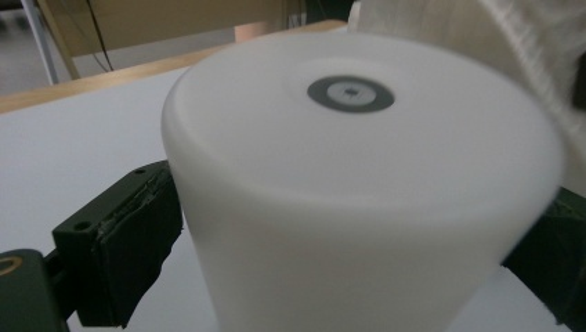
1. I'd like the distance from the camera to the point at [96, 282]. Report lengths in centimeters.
6.4
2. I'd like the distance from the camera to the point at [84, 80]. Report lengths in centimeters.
37.3
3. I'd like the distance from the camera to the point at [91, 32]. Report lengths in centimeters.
123.5
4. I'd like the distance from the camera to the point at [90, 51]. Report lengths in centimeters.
128.0
